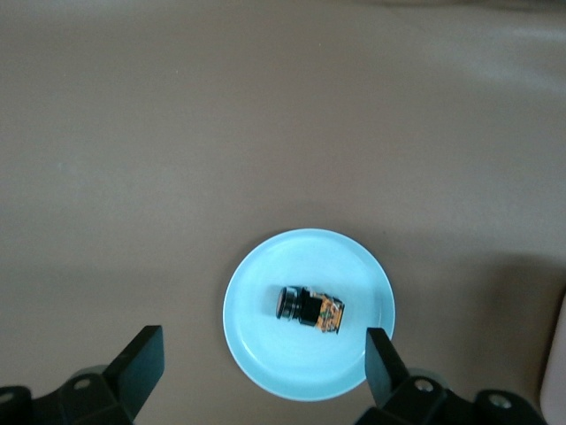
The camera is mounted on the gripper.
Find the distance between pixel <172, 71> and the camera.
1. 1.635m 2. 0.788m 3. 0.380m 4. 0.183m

3. 0.380m

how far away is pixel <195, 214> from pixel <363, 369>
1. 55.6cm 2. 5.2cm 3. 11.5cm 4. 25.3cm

4. 25.3cm

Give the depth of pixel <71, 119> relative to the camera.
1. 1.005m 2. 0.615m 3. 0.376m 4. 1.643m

3. 0.376m

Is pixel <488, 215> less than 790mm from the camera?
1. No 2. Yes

2. Yes

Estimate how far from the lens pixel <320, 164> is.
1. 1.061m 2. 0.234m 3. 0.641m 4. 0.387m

4. 0.387m

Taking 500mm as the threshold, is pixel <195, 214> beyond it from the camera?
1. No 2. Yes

1. No

